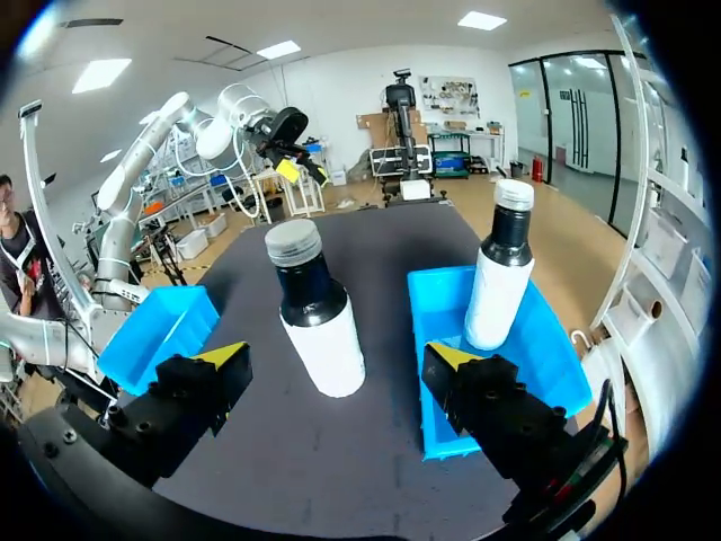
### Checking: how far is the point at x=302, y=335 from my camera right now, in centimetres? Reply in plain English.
The point at x=302, y=335 is at a depth of 19.0cm.

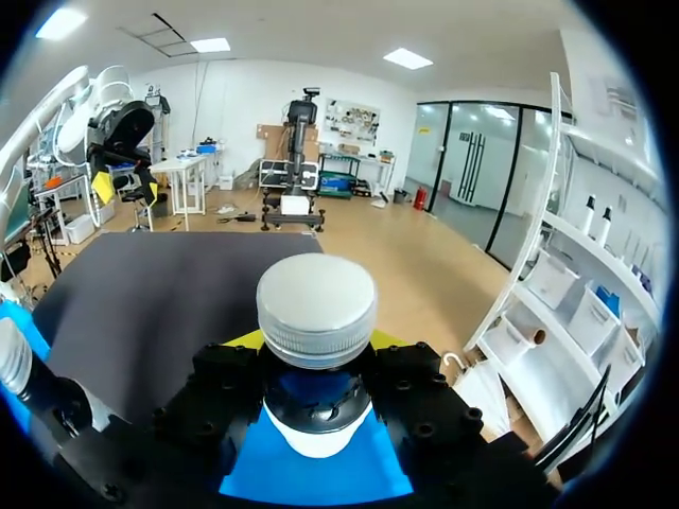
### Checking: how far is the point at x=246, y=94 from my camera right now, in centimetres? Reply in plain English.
The point at x=246, y=94 is at a depth of 304.7cm.

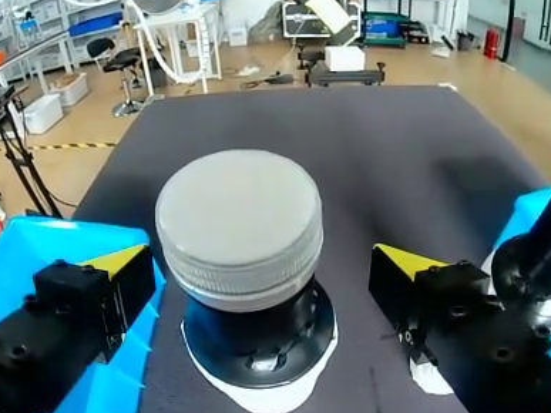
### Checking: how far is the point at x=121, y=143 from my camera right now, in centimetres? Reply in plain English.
The point at x=121, y=143 is at a depth of 44.8cm.

